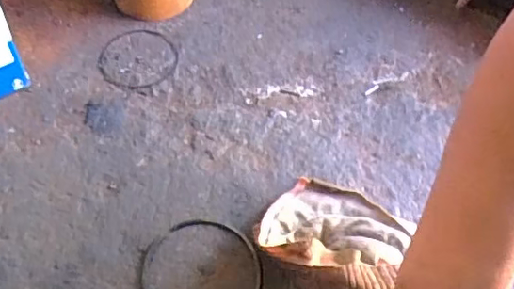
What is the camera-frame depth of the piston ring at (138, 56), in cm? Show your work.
Edges: (97, 59), (178, 59)
Actual size across the view ≈ 9.1 cm
Size in the image = 178 − 97 = 81 px
Focal length ≈ 560 px
Distance from the camera = focal length × actual size / size in the image = 560 × 9.1 / 81 = 62.9 cm
